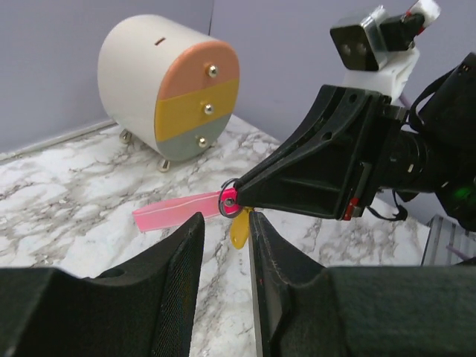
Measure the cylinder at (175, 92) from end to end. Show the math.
Real span ≈ 27.5 cm
Opposite edges: (98, 61), (230, 114)
Span in pixels = √((230 − 98)² + (114 − 61)²) = 142 px
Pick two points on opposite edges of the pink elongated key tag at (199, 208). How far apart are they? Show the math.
Real span ≈ 8.2 cm
Opposite edges: (136, 220), (235, 202)
Span in pixels = √((235 − 136)² + (220 − 202)²) = 101 px
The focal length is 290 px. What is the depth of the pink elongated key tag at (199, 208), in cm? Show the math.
Distance from the camera = focal length × real span ÷ span in pixels = 290 × 8.2 ÷ 101 = 23.5 cm
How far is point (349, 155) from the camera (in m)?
0.219
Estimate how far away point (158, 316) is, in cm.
6.4
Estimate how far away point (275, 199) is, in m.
0.224
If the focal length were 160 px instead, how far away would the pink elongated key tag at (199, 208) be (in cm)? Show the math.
Distance from the camera = focal length × real span ÷ span in pixels = 160 × 8.2 ÷ 101 = 13.0 cm
